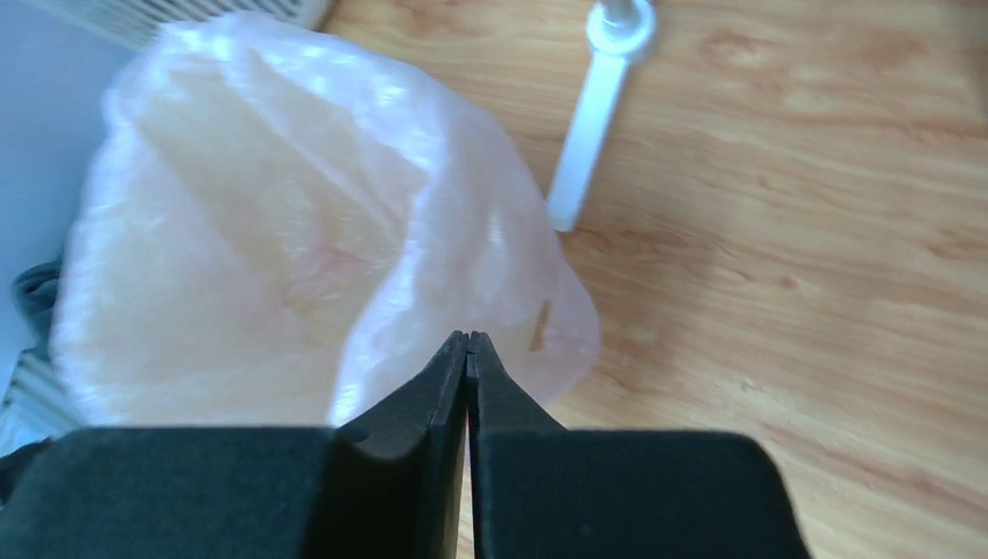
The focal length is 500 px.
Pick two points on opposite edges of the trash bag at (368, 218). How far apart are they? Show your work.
Real size ~ 26.0 cm
Edges: (78, 218), (547, 218)
Size in pixels = 547 - 78 = 469 px
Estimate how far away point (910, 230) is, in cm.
36.2
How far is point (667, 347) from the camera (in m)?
0.412
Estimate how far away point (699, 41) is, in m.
0.433
